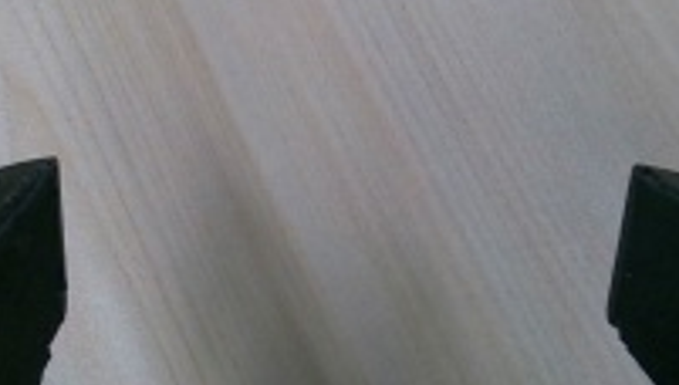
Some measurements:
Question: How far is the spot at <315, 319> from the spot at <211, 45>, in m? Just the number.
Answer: 0.060

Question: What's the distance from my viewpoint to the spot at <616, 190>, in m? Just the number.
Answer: 0.153

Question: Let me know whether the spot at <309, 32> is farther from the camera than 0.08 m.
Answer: Yes

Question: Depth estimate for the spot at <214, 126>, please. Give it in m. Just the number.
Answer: 0.148

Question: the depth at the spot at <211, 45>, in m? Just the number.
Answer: 0.150

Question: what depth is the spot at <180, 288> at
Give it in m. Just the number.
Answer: 0.143

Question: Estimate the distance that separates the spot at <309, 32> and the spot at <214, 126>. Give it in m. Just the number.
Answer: 0.028

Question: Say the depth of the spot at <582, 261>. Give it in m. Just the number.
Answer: 0.150

